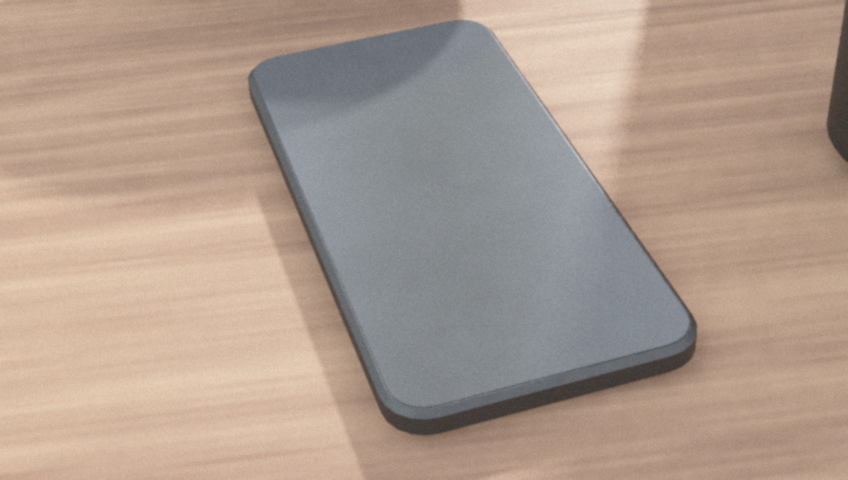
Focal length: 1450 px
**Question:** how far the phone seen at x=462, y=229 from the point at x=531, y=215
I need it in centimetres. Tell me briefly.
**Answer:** Roughly 1.8 cm in a straight line.

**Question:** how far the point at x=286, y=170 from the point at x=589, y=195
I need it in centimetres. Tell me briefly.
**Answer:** Roughly 7.9 cm in a straight line.

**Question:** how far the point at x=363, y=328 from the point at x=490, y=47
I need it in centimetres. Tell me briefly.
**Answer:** Roughly 12.3 cm in a straight line.

